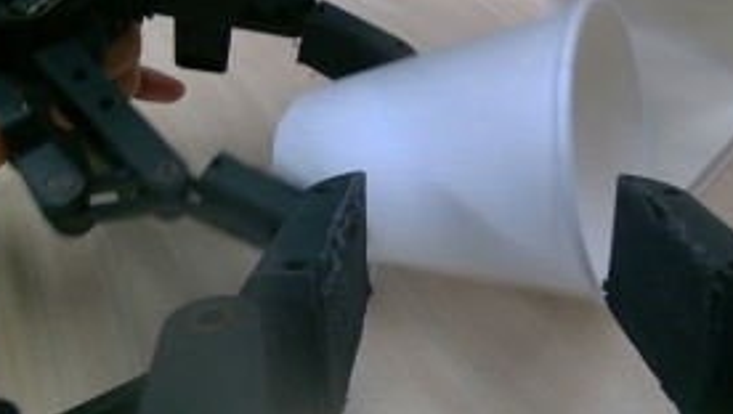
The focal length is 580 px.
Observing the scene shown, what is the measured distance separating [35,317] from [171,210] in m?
0.136

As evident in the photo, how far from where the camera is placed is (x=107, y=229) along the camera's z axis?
267 mm

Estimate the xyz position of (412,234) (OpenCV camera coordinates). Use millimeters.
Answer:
(12, 7, 146)

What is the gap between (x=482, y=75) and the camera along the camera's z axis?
13.0 cm

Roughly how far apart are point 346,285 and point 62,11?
0.395 feet

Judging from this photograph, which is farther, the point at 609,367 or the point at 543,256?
the point at 609,367

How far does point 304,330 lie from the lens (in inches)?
2.84

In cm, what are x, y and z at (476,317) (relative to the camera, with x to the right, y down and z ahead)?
(3.6, 3.5, 18.5)

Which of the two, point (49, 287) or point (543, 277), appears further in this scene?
point (49, 287)

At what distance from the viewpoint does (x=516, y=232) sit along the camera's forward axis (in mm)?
126

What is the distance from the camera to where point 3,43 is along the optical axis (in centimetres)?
15.2

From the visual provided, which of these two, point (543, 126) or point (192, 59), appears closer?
point (543, 126)

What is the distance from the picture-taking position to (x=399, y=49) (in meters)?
0.184

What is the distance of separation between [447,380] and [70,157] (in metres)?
0.118

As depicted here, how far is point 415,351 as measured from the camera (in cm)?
18.5

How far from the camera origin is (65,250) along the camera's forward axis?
0.877 feet

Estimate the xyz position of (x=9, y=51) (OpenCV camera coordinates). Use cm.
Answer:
(-8.7, -3.9, 15.3)

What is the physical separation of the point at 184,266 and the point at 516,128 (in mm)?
163

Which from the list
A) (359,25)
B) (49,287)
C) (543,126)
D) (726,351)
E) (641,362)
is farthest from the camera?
(49,287)

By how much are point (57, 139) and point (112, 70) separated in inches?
2.07

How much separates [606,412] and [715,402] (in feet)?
0.303

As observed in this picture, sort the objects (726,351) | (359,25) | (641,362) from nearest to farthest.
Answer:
(726,351) → (641,362) → (359,25)

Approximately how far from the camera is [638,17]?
21.0cm
